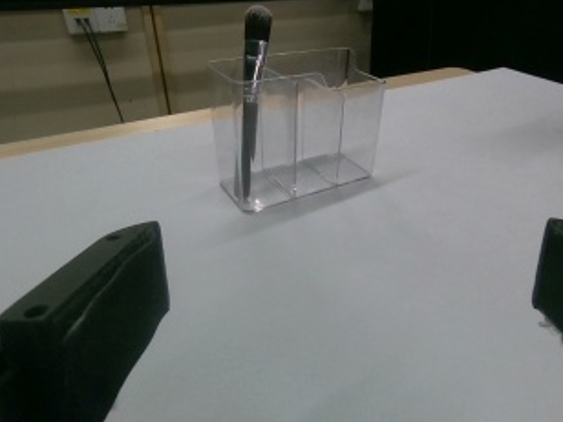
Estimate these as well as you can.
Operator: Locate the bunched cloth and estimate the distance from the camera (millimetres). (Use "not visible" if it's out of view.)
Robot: not visible
Operator: Depth check: which is nearer the camera, pixel 291,349 or the holder? Tell me briefly. (Use "not visible" if it's out of view.)
Robot: I'd say pixel 291,349.
Operator: closer to camera: pixel 362,351 or pixel 170,256? Tell me briefly.
Robot: Pixel 362,351 is closest.
Operator: How far from pixel 271,236 is pixel 86,181? (in millimetres) Tell me briefly.
Robot: About 177 mm.
